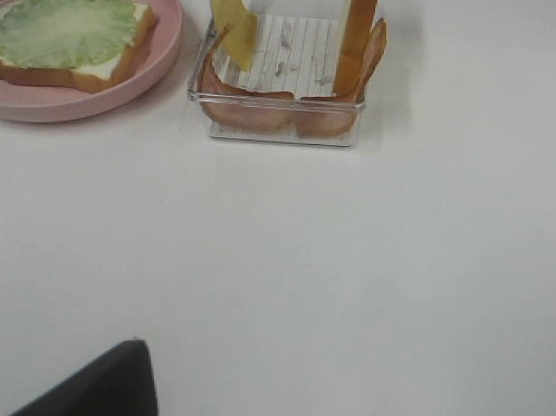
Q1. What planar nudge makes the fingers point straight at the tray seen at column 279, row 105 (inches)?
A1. Left: 2.0 inches, up: 0.2 inches

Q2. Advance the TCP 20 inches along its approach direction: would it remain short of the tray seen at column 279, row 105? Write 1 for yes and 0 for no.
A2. 0

